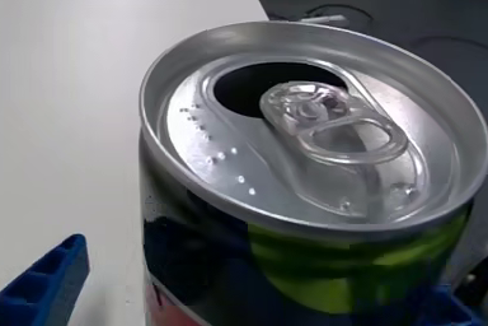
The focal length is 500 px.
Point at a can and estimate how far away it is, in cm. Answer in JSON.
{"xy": [291, 219], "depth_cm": 5.8}
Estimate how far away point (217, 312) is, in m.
0.070
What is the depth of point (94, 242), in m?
0.178
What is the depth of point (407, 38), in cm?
222.0
